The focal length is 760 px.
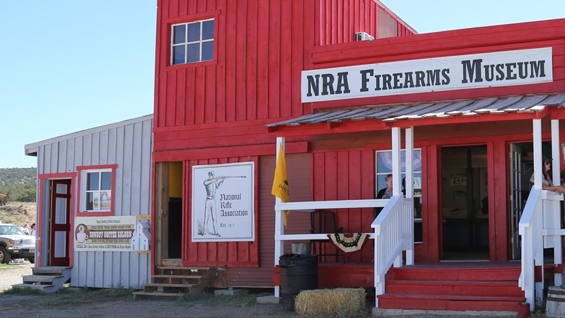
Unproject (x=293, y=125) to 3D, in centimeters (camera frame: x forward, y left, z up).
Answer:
(1262, -18, 56)

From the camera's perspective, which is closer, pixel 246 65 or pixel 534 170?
pixel 534 170

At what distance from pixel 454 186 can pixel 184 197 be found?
6858 mm

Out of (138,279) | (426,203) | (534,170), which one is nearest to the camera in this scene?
(534,170)

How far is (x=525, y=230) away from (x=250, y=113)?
6.39 metres

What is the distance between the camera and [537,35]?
40.9 feet

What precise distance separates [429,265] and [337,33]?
527 centimetres

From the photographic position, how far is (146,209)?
634 inches

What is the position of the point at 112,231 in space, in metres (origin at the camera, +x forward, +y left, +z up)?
(16.42, 3.65, -1.55)

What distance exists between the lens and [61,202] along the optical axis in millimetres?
18453

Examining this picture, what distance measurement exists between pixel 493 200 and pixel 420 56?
2807mm

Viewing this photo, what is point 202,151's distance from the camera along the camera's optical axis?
15.2 metres

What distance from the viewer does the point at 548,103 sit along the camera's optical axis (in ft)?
35.7

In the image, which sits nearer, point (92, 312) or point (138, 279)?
point (92, 312)

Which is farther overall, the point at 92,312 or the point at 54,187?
the point at 54,187

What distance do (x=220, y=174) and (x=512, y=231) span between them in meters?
5.61

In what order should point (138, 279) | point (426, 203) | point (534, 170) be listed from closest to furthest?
point (534, 170) < point (426, 203) < point (138, 279)

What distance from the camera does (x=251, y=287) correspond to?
14.4m

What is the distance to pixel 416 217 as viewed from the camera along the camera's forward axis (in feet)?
43.4

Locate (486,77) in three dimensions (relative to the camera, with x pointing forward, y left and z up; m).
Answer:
(12.70, -3.40, 1.36)

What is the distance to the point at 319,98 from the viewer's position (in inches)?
554

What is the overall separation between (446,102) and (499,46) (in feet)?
4.15

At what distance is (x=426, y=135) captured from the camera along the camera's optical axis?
13109 millimetres
